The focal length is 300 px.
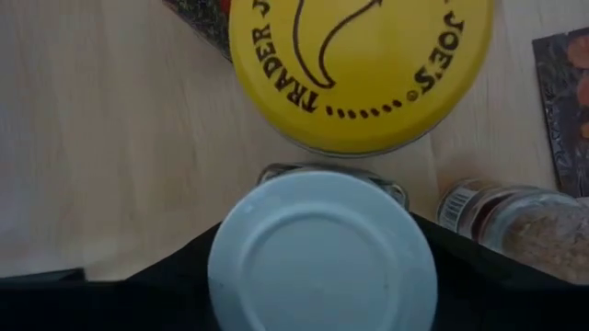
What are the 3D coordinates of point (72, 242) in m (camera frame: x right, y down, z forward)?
(-0.142, 0.047, 0.187)

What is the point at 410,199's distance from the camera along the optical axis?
15.7 centimetres

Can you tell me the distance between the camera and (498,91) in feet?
0.490

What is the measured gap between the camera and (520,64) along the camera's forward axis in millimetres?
147

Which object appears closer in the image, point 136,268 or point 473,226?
point 473,226

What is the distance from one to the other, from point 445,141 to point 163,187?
0.525 ft

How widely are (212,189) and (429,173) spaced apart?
0.393 feet

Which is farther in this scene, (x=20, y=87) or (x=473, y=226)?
(x=20, y=87)

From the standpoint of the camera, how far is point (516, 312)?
5.2 centimetres

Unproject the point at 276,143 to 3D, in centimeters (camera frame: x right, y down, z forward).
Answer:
(-1.1, -1.4, 16.6)

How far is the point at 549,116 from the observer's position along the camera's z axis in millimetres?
145

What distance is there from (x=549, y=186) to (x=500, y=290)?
128mm

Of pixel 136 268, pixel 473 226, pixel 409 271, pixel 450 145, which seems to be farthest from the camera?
pixel 136 268

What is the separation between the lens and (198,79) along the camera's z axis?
0.561ft

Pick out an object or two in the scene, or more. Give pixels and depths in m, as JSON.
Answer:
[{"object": "white-lidded spice jar", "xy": [322, 250], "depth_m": 0.057}]

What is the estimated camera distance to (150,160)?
0.177 meters

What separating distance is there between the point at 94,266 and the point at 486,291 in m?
0.211

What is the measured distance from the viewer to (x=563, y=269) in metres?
0.094
